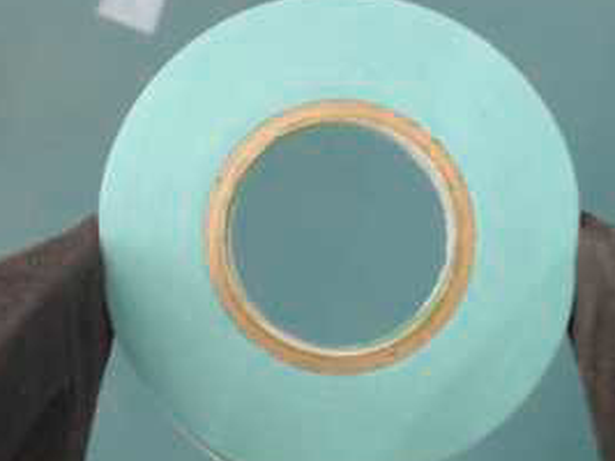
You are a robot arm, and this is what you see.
Q: Tell me the distance from the camera to the spot at 305,107.
A: 6.3 inches.
Q: Now find how far the spot at 323,81 is from the spot at 90,167.
A: 4.7 inches.
Q: In this picture, how far from the camera is the spot at 422,28?
A: 6.4 inches.
Q: Depth reading at the spot at 323,81?
A: 6.3 inches.
Q: If I'm looking through this camera, how far away is the spot at 90,167?
A: 10.7 inches.
Q: Between the spot at 21,441 and the spot at 480,91, which is at greater depth?
A: The spot at 480,91.
